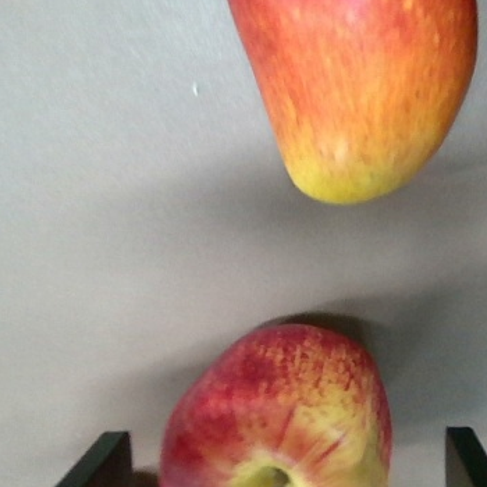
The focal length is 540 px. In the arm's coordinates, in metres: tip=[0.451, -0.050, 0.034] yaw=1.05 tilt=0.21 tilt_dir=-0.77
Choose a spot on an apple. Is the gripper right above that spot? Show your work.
Apple: at (280, 455)
Going straight down, the gripper lands at: (291, 442)
Error right in the picture ≈ -0.001 m
Error up in the picture ≈ 0.008 m, after correcting for the viewing angle (in raw pixels, the point is below the landing spot)
Picture right, in the arm's axes = (cos(yaw), sin(yaw)) = (cos(1.05), sin(1.05)) = (0.498, 0.867)
Picture up, in the arm's axes = (-sin(yaw), cos(yaw)) = (-0.867, 0.498)
Move = error right × picture right + error up × picture up = -0.001 × (0.498, 0.867) + 0.008 × (-0.867, 0.498) = (-0.007, 0.003) m
Goal = tip + move = (0.451, -0.050) + (-0.007, 0.003) = (0.444, -0.047) m
Distance to move = √((-0.007)² + 0.003²) = 0.008 m
Lined up (within 0.02 m)? 0.008 < 0.02, so yes
